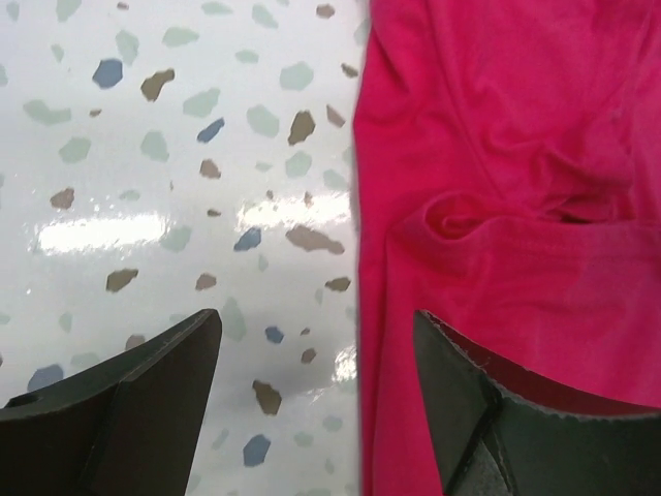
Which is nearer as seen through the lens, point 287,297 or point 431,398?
point 431,398

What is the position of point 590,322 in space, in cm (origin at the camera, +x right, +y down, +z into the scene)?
(15.0, 4.2, 23.6)

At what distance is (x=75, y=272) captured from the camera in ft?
0.60

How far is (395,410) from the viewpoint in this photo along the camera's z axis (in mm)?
204

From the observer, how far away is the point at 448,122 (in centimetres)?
22.1

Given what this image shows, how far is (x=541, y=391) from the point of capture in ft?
0.25

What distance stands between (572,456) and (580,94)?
261 millimetres

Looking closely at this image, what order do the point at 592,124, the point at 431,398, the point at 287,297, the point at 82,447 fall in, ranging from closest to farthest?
the point at 82,447 → the point at 431,398 → the point at 287,297 → the point at 592,124

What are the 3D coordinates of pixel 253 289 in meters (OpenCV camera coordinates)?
(-0.042, 0.019, 0.201)

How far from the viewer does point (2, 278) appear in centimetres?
17.5

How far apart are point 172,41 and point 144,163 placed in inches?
2.51

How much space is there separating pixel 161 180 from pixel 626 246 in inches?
10.52

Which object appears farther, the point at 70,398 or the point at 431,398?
the point at 431,398

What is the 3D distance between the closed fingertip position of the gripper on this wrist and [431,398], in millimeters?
50

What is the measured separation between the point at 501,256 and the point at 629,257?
94 millimetres

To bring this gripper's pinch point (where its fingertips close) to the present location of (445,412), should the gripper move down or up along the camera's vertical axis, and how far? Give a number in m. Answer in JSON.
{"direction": "down", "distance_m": 0.018}

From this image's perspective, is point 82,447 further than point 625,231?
No

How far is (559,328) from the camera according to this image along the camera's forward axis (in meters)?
0.23

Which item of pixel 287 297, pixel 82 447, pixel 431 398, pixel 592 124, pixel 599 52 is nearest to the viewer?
pixel 82 447

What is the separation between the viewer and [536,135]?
0.23 metres

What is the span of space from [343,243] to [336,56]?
10.3 cm

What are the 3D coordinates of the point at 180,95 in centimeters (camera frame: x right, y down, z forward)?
(-7.8, -7.7, 19.8)

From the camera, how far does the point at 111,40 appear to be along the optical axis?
192mm

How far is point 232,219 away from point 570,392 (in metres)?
0.16

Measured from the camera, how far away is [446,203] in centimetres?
20.4

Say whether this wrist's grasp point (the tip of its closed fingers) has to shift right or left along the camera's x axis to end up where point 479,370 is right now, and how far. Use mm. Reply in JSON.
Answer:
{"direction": "right", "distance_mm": 39}

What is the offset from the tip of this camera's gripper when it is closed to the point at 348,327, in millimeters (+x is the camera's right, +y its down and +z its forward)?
(14, 15, 63)
